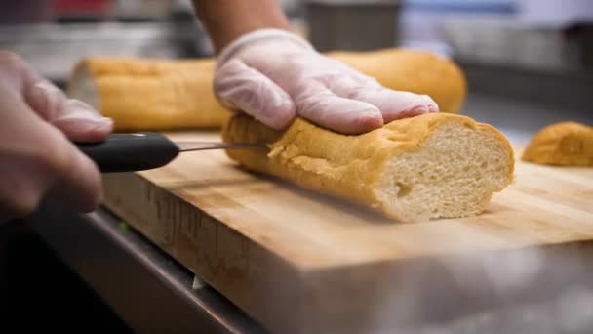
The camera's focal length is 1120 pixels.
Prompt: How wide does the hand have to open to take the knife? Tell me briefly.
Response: Roughly 2.6 cm.

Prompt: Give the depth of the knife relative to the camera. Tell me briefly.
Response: 79.9 cm, roughly.

